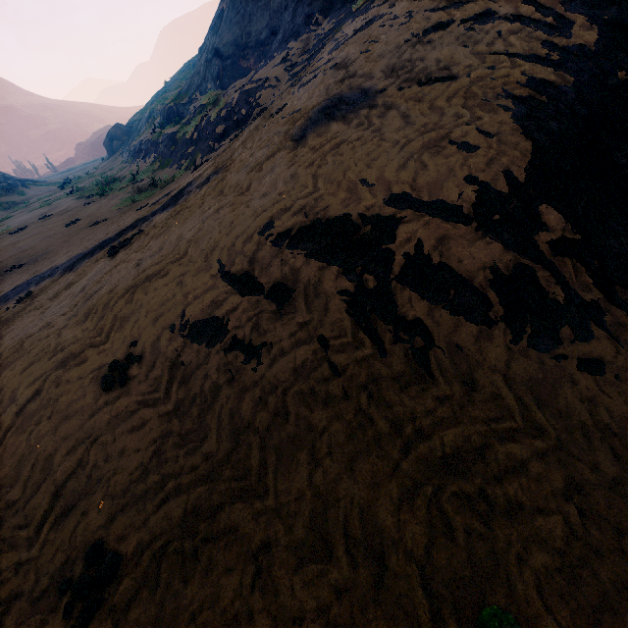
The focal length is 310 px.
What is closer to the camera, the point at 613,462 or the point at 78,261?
the point at 613,462

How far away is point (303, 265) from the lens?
3441mm

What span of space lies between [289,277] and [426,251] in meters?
1.42

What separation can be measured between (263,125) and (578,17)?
18.2 feet

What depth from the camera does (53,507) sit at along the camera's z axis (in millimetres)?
2750

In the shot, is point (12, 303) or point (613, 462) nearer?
point (613, 462)

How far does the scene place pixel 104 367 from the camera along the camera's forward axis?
11.9 feet

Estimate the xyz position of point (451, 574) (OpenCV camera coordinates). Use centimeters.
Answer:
(78, 148, 178)

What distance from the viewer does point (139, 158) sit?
21.7m

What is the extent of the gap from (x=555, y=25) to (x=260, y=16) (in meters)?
21.5

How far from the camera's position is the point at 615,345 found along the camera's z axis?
7.89 feet

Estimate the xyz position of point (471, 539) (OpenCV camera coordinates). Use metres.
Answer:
(0.93, 1.33, 1.86)

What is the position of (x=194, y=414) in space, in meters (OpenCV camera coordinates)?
(-1.12, 0.95, 2.96)

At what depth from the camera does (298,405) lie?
108 inches

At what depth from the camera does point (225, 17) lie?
845 inches

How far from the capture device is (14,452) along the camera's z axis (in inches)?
128

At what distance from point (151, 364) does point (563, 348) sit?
3857 millimetres

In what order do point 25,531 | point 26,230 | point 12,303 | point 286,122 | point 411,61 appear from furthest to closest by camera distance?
point 26,230
point 12,303
point 286,122
point 411,61
point 25,531

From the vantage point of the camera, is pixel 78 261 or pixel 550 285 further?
pixel 78 261

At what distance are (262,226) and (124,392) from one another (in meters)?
2.47

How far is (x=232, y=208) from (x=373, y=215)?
228 cm

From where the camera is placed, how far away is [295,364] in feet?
9.69

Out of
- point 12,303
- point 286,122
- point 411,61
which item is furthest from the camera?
point 12,303
